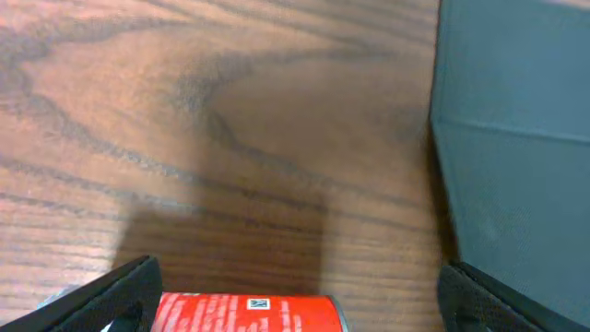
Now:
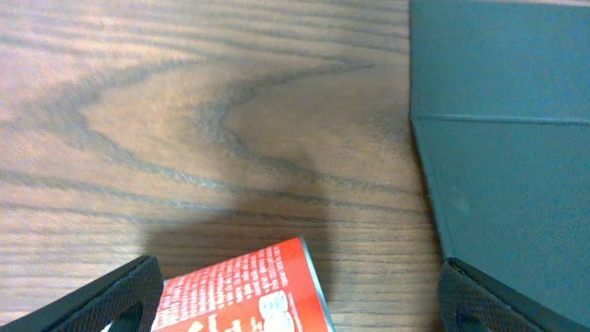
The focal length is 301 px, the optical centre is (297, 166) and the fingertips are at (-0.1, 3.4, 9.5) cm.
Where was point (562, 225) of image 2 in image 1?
out of view
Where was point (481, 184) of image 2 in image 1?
[509, 205]
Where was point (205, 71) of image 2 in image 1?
[191, 37]
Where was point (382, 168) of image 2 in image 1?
[391, 176]
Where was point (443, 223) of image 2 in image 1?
[466, 249]
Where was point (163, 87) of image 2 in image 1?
[136, 50]
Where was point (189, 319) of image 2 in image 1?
out of view
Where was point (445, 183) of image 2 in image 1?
[469, 201]
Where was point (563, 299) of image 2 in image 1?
out of view
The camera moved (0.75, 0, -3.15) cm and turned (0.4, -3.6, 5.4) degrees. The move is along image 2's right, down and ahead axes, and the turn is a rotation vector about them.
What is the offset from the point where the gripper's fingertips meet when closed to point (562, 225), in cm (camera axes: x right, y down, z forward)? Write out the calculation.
Match in image 1: out of view, so can't triangulate
Estimated depth: about 15.4 cm
Right of the camera: about 13.8 cm
Down from the camera: about 3.1 cm
From the fingertips = (right, down, depth) - fingertips = (13.8, 3.1, 15.4) - (-0.1, 3.4, 9.5) = (13.9, -0.3, 5.9) cm
Would the fingertips close on that exact spot? no
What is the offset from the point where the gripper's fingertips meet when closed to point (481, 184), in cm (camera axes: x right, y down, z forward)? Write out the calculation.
Match in image 1: (509, 205)
Lens distortion: small
With the camera's turn undone = (509, 205) rotated by (-0.4, 3.6, -5.4) degrees = (542, 187)
Disparity in x = 542 - 481 = 61 px
Pixels from centre = 542 - 297 = 245 px
Depth = (focal length * move right - pixels from centre * move ahead) / disparity = (301 * 0.75 - 245 * (-3.15)) / 61 = (225.75 - (-771.75)) / 61 = 997.5 / 61 = 16.4 cm
Right of the camera: about 10.2 cm
Down from the camera: about 1.0 cm
From the fingertips = (right, down, depth) - fingertips = (10.2, 1.0, 16.4) - (-0.1, 3.4, 9.5) = (10.3, -2.4, 6.9) cm
Would the fingertips close on that exact spot? no
